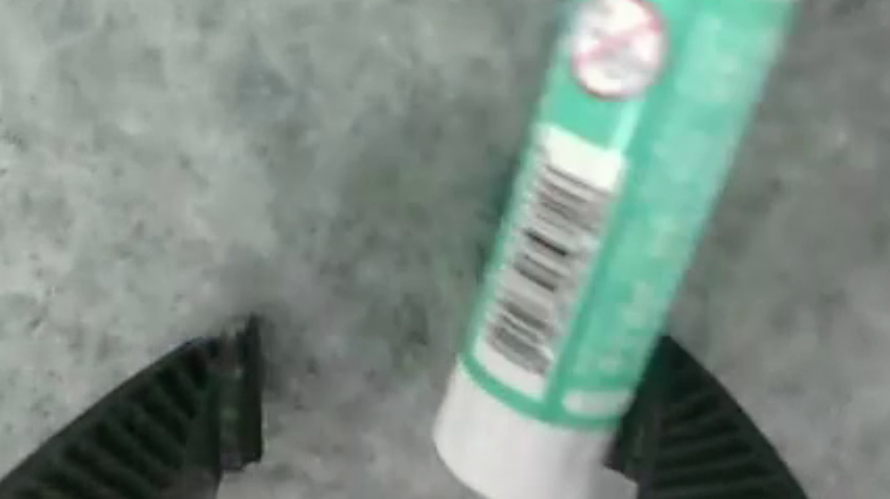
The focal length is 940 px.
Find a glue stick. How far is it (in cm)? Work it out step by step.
Position in the image: (665, 78)
Opposite edges: (548, 69), (742, 134)
Size in the image = sqrt((742 - 548)^2 + (134 - 69)^2) = 205 px
Actual size ≈ 2.0 cm
Depth = focal length * actual size / size in the image = 940 * 2.0 / 205 = 9.2 cm
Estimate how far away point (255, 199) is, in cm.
11.4
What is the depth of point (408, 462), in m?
0.128
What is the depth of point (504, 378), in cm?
10.6
